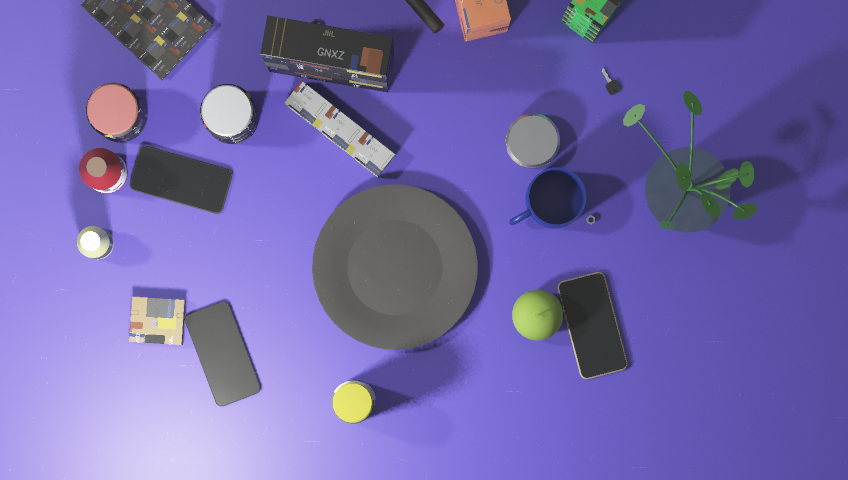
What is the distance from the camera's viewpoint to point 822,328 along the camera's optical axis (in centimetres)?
485.9

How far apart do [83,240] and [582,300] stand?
2.573 feet

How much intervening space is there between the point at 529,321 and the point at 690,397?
0.953 feet

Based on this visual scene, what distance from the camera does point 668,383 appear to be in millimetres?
4855

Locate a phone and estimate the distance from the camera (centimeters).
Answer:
(592,325), 484.9 centimeters

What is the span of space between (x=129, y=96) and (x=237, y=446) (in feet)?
1.901

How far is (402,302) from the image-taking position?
4854 mm

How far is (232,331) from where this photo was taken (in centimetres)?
484.7

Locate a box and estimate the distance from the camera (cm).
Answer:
[157,320], 482.8 cm

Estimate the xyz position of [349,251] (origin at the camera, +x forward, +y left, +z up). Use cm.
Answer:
(485.6, 11.7, -1.8)

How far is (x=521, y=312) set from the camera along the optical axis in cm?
479.2

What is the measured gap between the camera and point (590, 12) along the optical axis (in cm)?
465.3

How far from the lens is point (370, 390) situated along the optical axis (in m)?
4.719

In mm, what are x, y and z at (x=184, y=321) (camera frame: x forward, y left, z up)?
(4855, 376, -128)

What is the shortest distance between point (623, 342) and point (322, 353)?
0.473 meters

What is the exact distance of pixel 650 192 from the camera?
4.746 m
